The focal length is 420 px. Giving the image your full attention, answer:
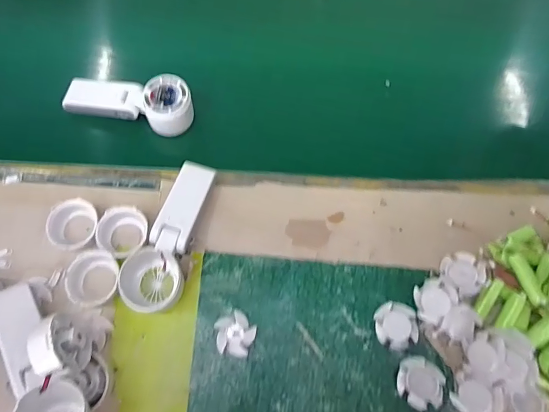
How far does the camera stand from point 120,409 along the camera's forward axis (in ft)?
1.302

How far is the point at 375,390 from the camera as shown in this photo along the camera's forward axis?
42.6cm

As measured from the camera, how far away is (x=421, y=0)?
723mm

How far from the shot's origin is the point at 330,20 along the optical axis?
722 mm

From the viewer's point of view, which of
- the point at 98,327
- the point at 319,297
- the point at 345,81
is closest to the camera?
the point at 98,327

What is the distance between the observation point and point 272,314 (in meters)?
0.440

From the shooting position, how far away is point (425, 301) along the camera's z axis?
43.4cm

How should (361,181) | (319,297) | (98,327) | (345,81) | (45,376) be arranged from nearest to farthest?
(45,376)
(98,327)
(319,297)
(361,181)
(345,81)

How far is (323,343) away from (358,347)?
3.4cm

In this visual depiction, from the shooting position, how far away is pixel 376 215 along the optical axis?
0.483 metres

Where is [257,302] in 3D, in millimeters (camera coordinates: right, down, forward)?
(-20, 98, 441)

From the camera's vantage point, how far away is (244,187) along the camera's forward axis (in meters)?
0.488

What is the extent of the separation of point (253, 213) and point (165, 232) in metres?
0.105

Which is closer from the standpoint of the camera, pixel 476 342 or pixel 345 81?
pixel 476 342

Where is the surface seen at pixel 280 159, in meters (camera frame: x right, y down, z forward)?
(0.006, -0.068, 0.600)

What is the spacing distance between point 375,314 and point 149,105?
1.098ft

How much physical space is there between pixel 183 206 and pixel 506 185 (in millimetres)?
370

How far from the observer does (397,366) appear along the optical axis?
1.414 feet

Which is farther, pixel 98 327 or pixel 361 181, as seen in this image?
pixel 361 181

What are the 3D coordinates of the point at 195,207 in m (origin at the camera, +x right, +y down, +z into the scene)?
(-0.086, 0.001, 0.440)

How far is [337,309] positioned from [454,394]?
0.122 meters

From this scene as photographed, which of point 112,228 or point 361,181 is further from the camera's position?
point 361,181

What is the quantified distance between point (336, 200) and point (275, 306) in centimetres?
13.8
